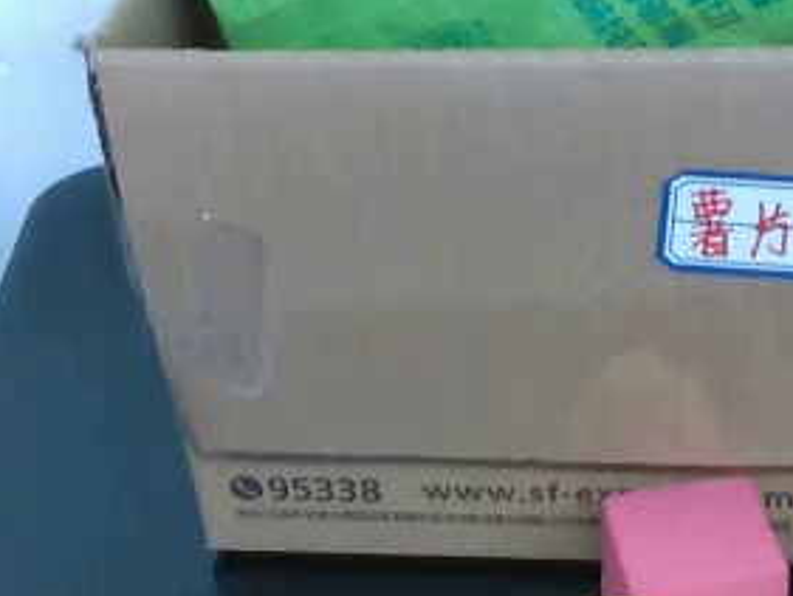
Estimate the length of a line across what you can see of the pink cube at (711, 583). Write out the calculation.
Actual size ≈ 4.3 cm
Edges: (602, 583), (788, 583)
Size in the image = 788 - 602 = 186 px
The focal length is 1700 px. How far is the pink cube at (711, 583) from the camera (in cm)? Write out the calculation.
Distance from the camera = focal length × actual size / size in the image = 1700 × 4.3 / 186 = 39.3 cm
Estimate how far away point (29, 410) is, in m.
0.506
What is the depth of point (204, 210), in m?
0.367
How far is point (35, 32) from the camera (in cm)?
57.7
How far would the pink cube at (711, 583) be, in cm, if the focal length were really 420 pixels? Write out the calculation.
Distance from the camera = focal length × actual size / size in the image = 420 × 4.3 / 186 = 9.7 cm
